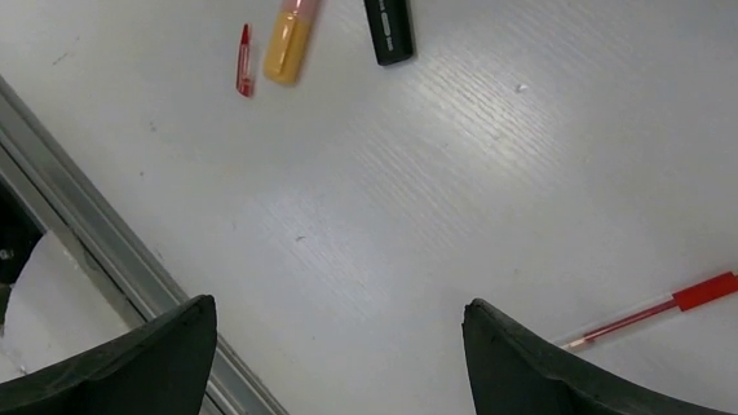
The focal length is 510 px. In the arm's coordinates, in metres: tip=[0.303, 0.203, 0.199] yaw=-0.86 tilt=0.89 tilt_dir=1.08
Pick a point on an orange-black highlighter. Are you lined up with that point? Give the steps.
Orange-black highlighter: at (396, 47)
Going straight down, the gripper lands at: (472, 259)
Error right in the picture ≈ -0.045 m
Error up in the picture ≈ 0.130 m
Picture right, in the arm's axes = (cos(yaw), sin(yaw)) = (cos(-0.86), sin(-0.86)) = (0.652, -0.758)
Picture up, in the arm's axes = (-sin(yaw), cos(yaw)) = (0.758, 0.652)
Move = error right * picture right + error up * picture up = -0.045 * (0.652, -0.758) + 0.130 * (0.758, 0.652) = (0.069, 0.119) m
Target = tip + move = (0.303, 0.203) + (0.069, 0.119) = (0.372, 0.322) m
Distance to move = sqrt(0.069^2 + 0.119^2) = 0.138 m
Lined up (within 0.02 m)? 0.138 >= 0.02, so no
